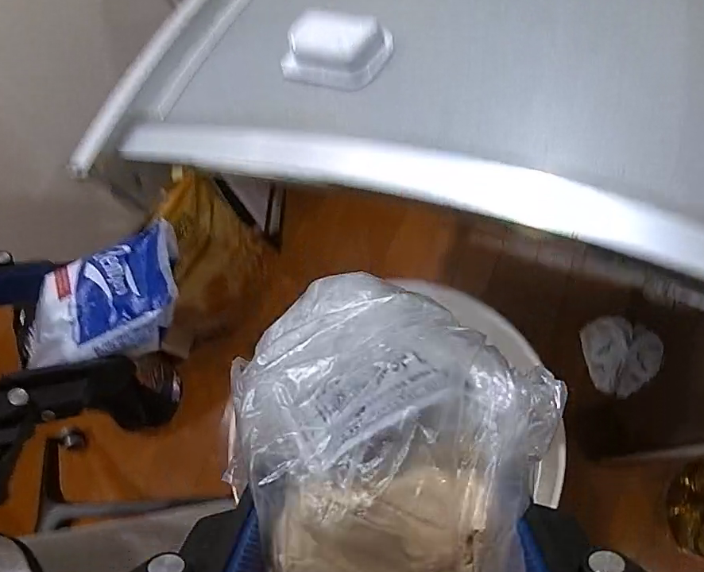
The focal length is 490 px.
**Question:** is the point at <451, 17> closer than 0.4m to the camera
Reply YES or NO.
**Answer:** YES.

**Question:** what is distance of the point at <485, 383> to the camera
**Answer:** 0.104m.

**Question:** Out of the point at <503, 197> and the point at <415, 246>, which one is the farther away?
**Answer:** The point at <415, 246>.

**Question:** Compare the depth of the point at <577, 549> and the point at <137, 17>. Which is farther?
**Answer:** The point at <137, 17>.

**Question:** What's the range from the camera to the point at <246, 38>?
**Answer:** 0.249m.

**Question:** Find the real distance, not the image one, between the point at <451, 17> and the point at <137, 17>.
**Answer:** 0.700m.

